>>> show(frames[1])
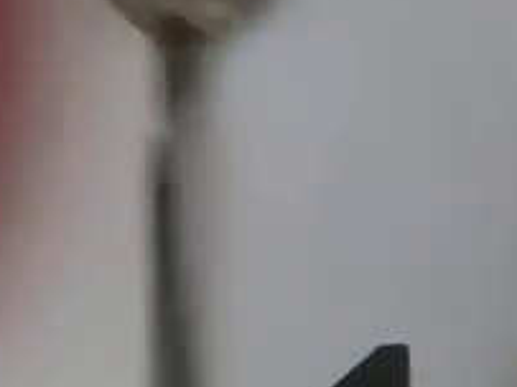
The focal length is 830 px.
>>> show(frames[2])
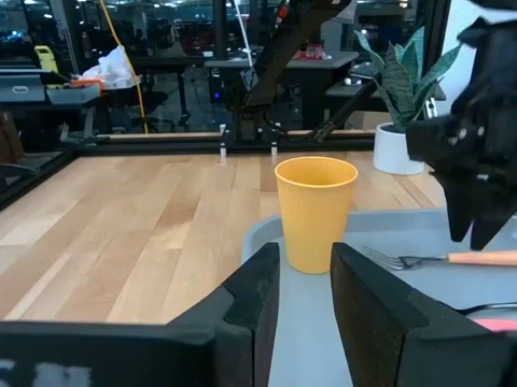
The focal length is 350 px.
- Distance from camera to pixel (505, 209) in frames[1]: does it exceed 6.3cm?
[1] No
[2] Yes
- [2]
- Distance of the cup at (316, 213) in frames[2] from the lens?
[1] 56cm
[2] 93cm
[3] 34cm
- [3]
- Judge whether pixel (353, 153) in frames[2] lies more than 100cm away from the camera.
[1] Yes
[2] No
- [2]
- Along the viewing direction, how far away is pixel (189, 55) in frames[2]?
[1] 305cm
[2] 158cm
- [1]
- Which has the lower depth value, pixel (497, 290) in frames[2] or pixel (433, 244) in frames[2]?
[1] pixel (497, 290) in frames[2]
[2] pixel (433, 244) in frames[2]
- [1]
